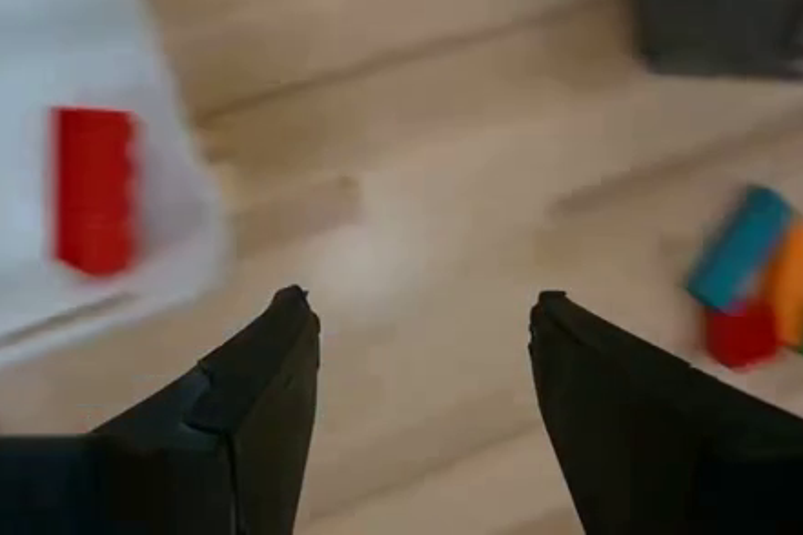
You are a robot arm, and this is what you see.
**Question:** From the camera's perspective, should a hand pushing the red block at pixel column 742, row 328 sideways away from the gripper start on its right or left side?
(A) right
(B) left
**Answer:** B

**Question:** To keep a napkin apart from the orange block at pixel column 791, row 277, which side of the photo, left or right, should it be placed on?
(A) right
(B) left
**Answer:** B

